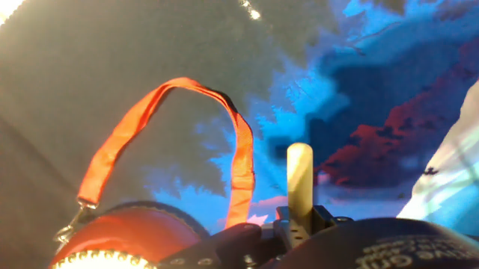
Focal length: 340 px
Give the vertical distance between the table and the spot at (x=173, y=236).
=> about 2 inches
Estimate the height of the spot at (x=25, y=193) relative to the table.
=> about 0 inches
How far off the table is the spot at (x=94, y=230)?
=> about 3 inches
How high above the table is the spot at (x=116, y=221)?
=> about 2 inches
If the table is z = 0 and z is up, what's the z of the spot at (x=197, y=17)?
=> about 0 inches
